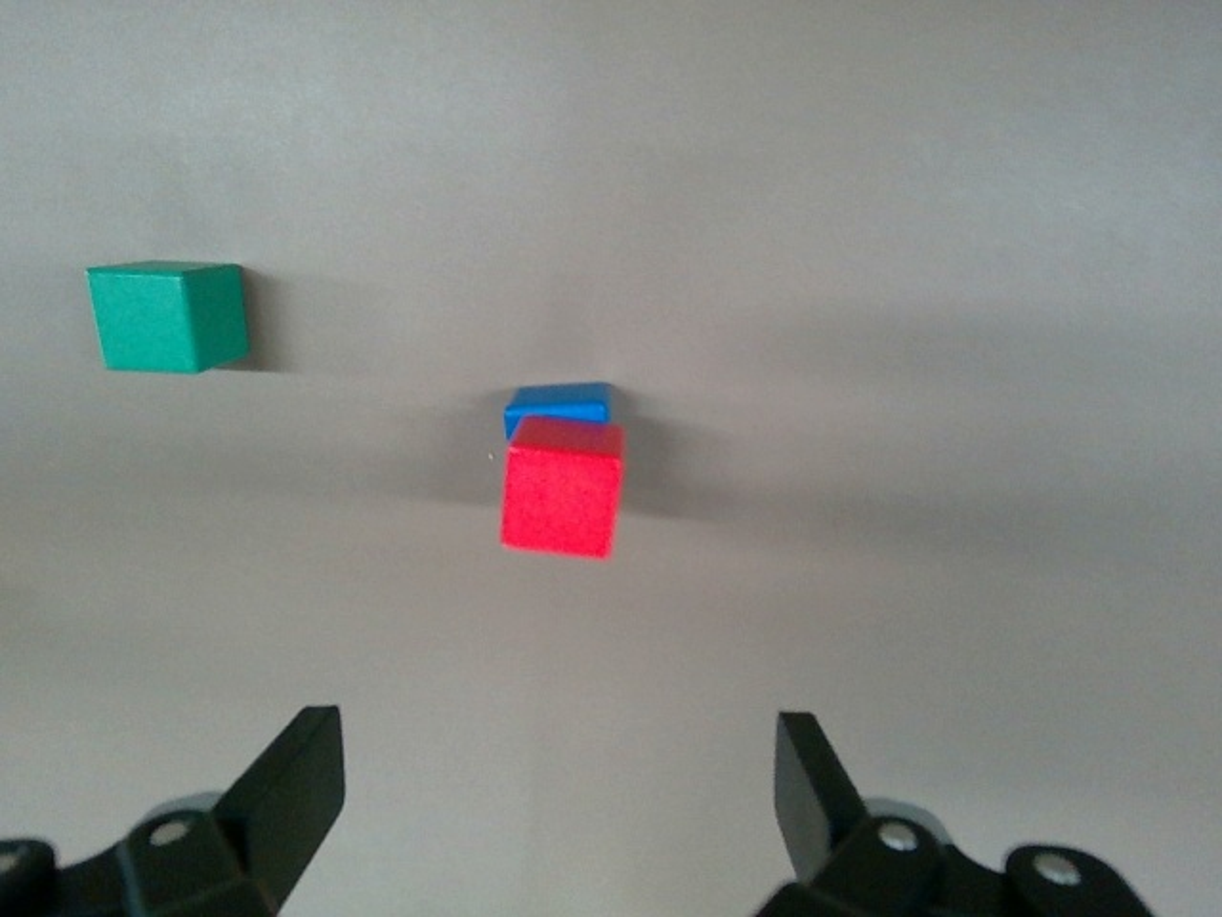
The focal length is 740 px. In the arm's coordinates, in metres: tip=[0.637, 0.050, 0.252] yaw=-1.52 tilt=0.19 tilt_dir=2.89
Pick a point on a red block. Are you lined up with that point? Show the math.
Red block: pixel (566, 463)
Spot straight below the gripper: (608, 488)
Offset right in the image ≈ -0.018 m
Offset up in the image ≈ 0.011 m
Image right, in the arm's axes = (cos(yaw), sin(yaw)) = (cos(-1.52), sin(-1.52)) = (0.051, -0.999)
Image up, in the arm's axes = (-sin(yaw), cos(yaw)) = (0.999, 0.051)
Move = offset right × image right + offset up × image up = -0.018 × (0.051, -0.999) + 0.011 × (0.999, 0.051) = (0.010, 0.019) m
New position = tip + move = (0.637, 0.050) + (0.010, 0.019) = (0.647, 0.069) m
Length of the move = √(0.010² + 0.019²) = 0.021 m
Lined up (within 0.02 m)? 0.021 ≥ 0.02, so no
